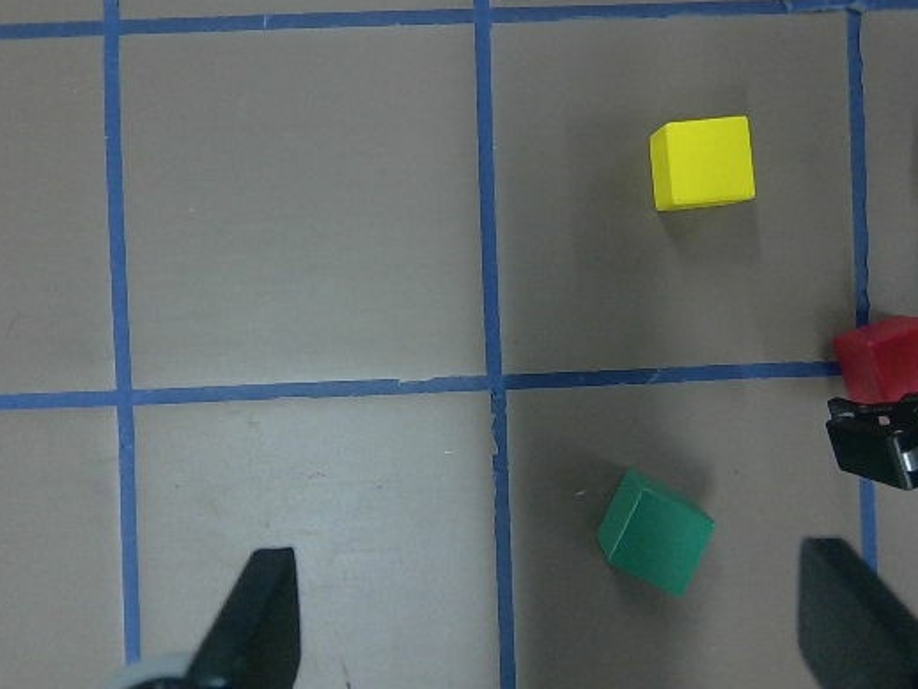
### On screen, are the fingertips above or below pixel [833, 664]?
above

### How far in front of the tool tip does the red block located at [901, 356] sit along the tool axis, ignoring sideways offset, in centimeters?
32.7 centimeters

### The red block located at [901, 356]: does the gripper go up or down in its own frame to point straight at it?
down

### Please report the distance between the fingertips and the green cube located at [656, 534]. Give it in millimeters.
350 millimeters

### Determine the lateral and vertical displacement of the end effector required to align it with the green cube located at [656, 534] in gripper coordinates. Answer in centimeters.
9.0 centimeters to the right, then 13.5 centimeters down

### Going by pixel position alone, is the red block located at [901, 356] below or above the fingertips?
above

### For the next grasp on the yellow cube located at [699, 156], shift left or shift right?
right

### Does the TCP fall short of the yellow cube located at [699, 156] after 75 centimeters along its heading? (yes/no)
no

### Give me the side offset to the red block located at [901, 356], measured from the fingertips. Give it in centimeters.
23.6 centimeters to the right

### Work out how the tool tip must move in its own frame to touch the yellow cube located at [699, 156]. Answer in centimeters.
11.5 centimeters to the right, then 8.5 centimeters up, then 33.8 centimeters forward

